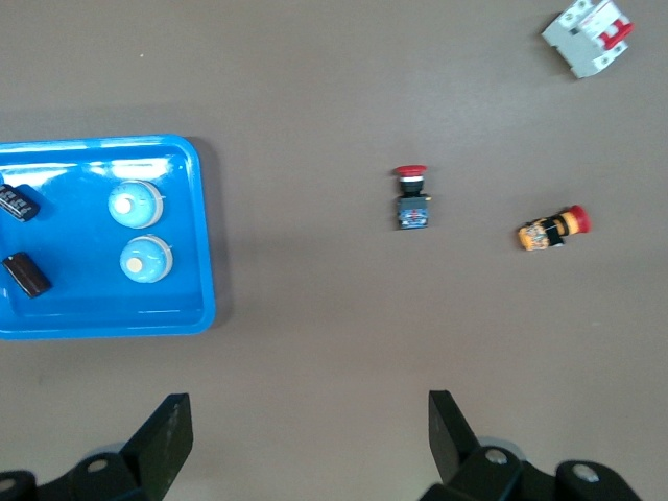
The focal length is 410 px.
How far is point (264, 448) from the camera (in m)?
0.61
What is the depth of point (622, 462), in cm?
59.2
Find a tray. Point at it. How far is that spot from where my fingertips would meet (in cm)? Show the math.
Where the fingertips would meet: pixel (310, 399), depth ≈ 16.4 cm
Tray: pixel (75, 240), depth ≈ 55.3 cm
Ahead = object depth − fingertip depth = 55.3 − 16.4 = 38.9 cm
Right of the fingertips ≈ -35.0 cm
Down from the fingertips ≈ -7.6 cm
Total distance = √(ahead² + right² + down²) = √(38.9² + (-35.0)² + (-7.6)²) = 52.9 cm
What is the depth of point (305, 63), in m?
0.50
